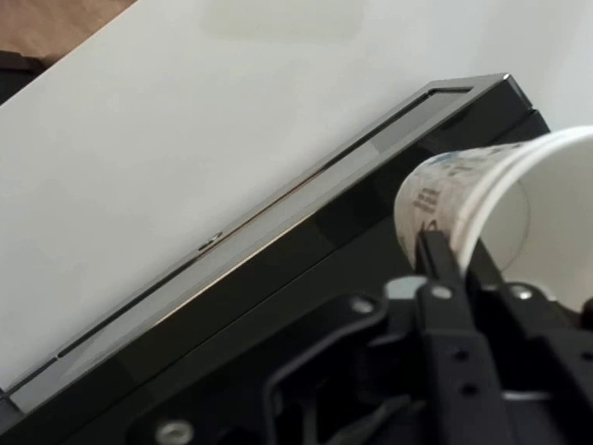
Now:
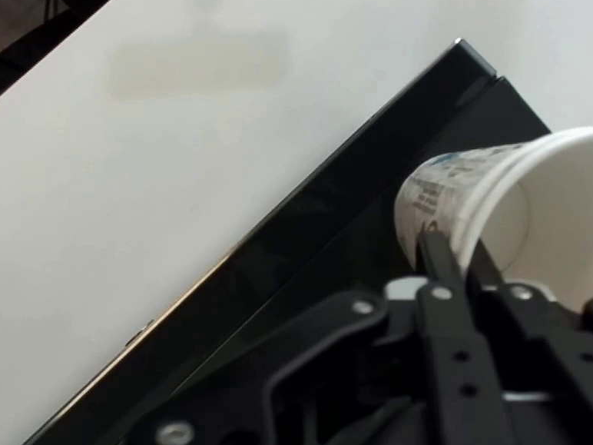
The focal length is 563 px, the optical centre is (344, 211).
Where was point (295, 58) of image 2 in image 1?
[368, 19]
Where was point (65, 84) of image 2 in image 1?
[167, 16]
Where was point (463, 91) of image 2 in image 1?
[499, 119]
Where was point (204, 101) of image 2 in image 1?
[283, 48]
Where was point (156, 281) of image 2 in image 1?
[224, 197]
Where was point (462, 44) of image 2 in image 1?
[508, 78]
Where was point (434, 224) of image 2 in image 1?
moved
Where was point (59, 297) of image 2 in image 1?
[145, 197]
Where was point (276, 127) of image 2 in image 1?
[342, 80]
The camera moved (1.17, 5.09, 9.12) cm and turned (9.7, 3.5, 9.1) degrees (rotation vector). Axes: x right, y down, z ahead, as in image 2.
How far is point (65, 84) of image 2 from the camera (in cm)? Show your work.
Match in image 1: (167, 16)
Lens distortion: small
Without the rotation = (167, 16) rotated by (-9.7, -3.5, -9.1) degrees = (115, 146)
Disparity in y = 146 - 84 = 62 px
Pixels from centre = 146 - 211 = -65 px
Depth = (focal length · move down - pixels from centre · move ahead) / disparity = (563 · 5.09 - (-65) · 9.12) / 62 = (2865.67 - (-592.8)) / 62 = 3458.47 / 62 = 55.8 cm
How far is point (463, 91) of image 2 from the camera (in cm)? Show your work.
Match in image 1: (499, 119)
Lens distortion: small
Without the rotation = (499, 119) rotated by (-9.7, -3.5, -9.1) degrees = (452, 195)
Disparity in y = 195 - 91 = 104 px
Pixels from centre = 195 - 211 = -16 px
Depth = (focal length · move down - pixels from centre · move ahead) / disparity = (563 · 5.09 - (-16) · 9.12) / 104 = (2865.67 - (-145.92)) / 104 = 3011.59 / 104 = 29.0 cm
